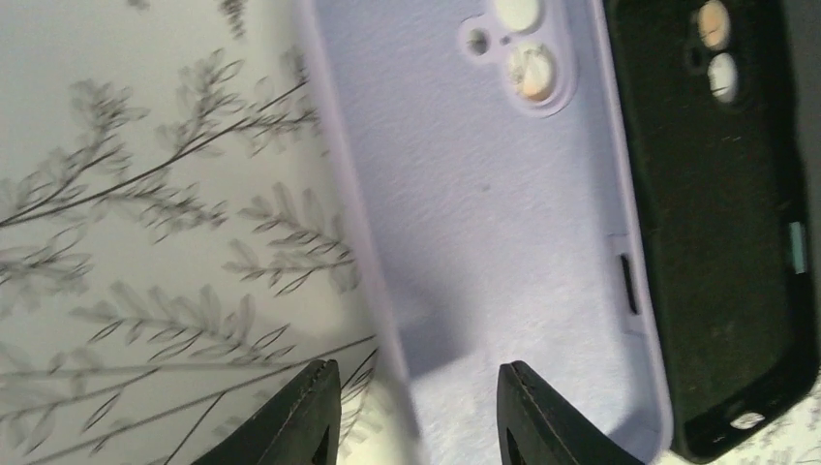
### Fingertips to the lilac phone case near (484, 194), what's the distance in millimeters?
50

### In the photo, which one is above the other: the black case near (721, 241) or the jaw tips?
the black case near (721, 241)

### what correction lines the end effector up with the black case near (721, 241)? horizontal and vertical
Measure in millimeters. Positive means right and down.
(+102, -9)

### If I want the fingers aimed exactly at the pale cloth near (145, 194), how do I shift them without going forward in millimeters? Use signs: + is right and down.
(-55, -43)

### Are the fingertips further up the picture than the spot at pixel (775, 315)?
no

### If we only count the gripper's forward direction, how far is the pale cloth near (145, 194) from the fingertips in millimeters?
5

